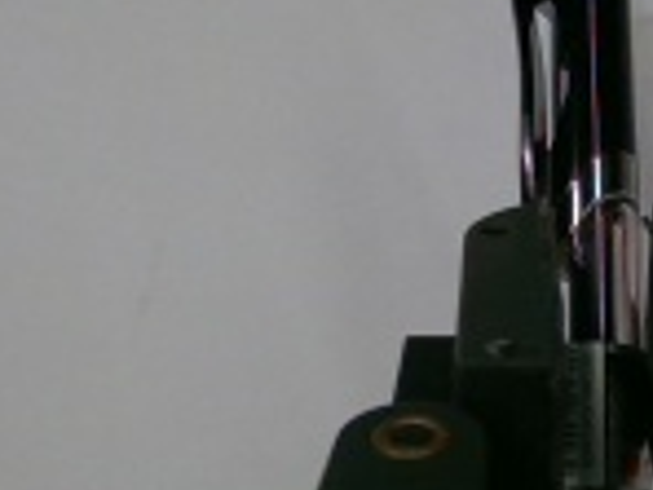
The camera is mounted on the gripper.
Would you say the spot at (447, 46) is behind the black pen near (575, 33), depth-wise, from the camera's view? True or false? true
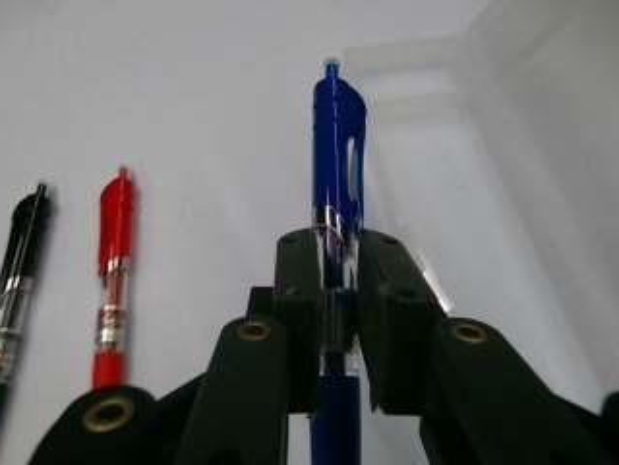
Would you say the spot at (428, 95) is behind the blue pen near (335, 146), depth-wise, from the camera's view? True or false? true
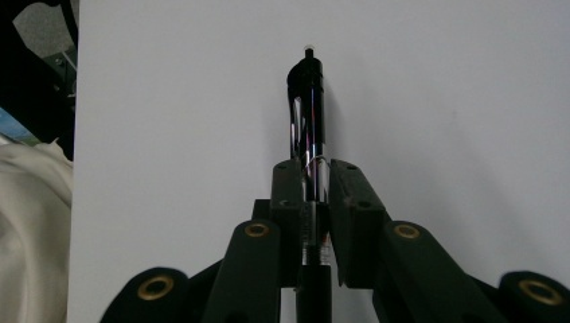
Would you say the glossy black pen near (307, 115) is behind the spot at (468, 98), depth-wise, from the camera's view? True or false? false
